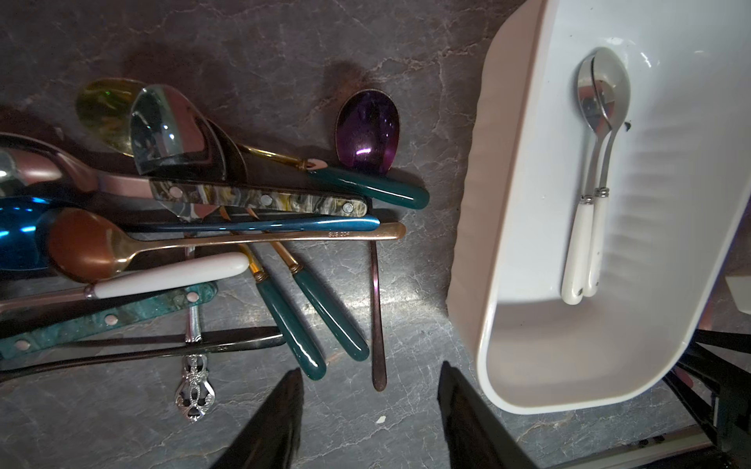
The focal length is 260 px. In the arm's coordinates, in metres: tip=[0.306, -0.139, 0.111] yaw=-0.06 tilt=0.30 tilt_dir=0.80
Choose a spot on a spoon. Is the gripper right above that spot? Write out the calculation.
Spoon: pixel (608, 70)
Spot straight below the gripper: (345, 273)
Error right in the image: about 0.187 m
Error up in the image: about 0.129 m
Image right, in the arm's axes = (cos(yaw), sin(yaw)) = (cos(-0.06), sin(-0.06)) = (0.998, -0.060)
Image up, in the arm's axes = (-sin(yaw), cos(yaw)) = (0.060, 0.998)
Move = error right * image right + error up * image up = 0.187 * (0.998, -0.060) + 0.129 * (0.060, 0.998) = (0.194, 0.118) m
Goal = tip + move = (0.306, -0.139) + (0.194, 0.118) = (0.500, -0.021) m
Length of the move = sqrt(0.194^2 + 0.118^2) = 0.227 m
Lined up (within 0.02 m)? 0.227 >= 0.02, so no
